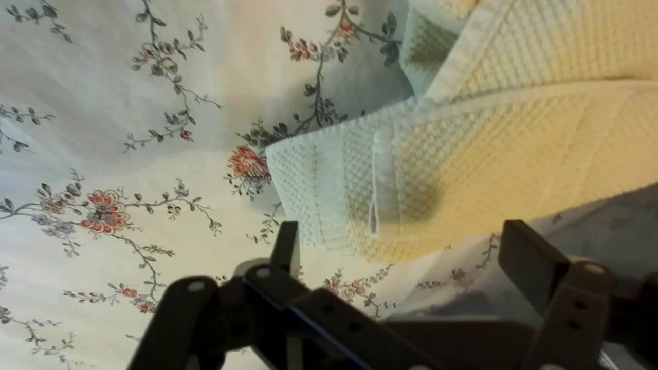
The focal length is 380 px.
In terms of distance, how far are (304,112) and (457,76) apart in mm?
125

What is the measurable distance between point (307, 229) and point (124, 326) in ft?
0.859

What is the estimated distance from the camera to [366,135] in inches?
9.15

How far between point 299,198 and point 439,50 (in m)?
0.134

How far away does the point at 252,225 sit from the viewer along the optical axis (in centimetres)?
33.6

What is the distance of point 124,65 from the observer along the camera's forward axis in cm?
24.1

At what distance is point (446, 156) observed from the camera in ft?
0.661

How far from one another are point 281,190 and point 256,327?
0.159 metres

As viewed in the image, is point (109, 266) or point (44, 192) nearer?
point (44, 192)

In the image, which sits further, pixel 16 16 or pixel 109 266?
pixel 109 266

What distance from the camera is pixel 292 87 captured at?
0.266 m

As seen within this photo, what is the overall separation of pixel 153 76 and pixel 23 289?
0.243m

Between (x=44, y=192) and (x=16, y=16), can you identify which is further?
(x=44, y=192)

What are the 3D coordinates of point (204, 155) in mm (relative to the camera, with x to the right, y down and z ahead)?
(-98, -24, 290)

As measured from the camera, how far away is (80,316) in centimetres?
36.6

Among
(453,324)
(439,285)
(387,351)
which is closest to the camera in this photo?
(387,351)

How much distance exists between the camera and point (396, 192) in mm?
213

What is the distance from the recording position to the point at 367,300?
0.420 m

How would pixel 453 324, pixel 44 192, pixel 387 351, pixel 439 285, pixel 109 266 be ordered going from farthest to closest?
pixel 439 285 → pixel 109 266 → pixel 44 192 → pixel 453 324 → pixel 387 351

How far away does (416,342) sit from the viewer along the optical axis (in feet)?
0.290

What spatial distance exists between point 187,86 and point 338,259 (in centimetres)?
21.5

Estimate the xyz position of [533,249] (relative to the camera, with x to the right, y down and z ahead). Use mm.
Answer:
(72, 22, 134)

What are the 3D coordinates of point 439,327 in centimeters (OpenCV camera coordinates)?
(2.6, 3.5, 9.3)
